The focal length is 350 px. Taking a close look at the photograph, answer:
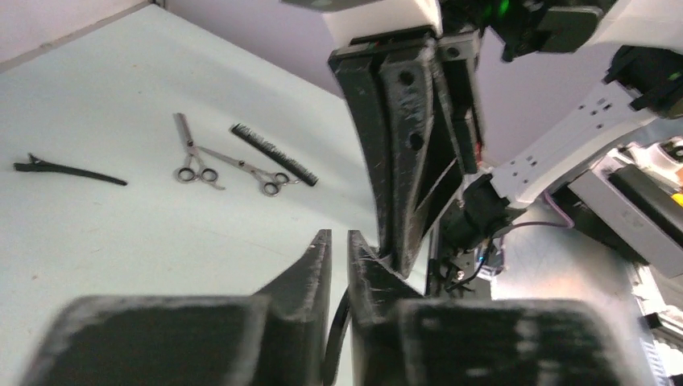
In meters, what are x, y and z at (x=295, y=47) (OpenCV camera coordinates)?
(-0.109, -0.331, 0.785)

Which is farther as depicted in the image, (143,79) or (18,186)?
(143,79)

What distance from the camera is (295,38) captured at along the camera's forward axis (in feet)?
2.529

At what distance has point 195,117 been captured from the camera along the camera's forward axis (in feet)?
1.916

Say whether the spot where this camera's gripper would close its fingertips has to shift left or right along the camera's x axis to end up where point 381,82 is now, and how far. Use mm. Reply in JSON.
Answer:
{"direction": "right", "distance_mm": 21}

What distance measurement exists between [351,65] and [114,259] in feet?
1.239

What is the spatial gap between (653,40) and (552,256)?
52.3cm

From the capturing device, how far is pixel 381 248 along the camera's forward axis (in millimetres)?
207

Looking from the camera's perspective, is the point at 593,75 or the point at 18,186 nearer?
the point at 18,186

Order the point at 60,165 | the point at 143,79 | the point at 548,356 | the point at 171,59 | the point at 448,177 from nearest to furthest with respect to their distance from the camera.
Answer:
the point at 548,356, the point at 448,177, the point at 60,165, the point at 143,79, the point at 171,59

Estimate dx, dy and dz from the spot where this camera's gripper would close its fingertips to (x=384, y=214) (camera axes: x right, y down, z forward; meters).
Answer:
(0.025, -0.007, 0.050)

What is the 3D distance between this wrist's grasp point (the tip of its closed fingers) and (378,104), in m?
0.076

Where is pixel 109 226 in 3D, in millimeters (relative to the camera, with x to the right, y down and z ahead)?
(-287, 40, 421)

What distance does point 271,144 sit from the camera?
604 millimetres

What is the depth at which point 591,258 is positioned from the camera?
76.7 cm

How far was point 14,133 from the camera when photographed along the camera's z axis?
44.6 centimetres

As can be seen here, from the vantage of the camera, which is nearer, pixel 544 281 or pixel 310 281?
pixel 310 281

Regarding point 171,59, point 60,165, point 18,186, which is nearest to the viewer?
point 18,186

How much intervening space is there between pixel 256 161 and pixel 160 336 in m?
0.563

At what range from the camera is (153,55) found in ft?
2.090

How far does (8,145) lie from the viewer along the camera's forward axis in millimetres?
435

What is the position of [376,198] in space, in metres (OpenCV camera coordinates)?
(0.019, 0.003, 0.202)

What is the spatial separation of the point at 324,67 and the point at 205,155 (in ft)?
1.281

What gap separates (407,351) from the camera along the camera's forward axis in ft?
0.101

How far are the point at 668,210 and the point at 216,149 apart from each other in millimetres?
897

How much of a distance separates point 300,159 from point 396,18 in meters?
0.457

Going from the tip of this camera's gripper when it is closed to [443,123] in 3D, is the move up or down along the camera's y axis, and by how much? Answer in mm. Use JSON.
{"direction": "up", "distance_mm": 58}
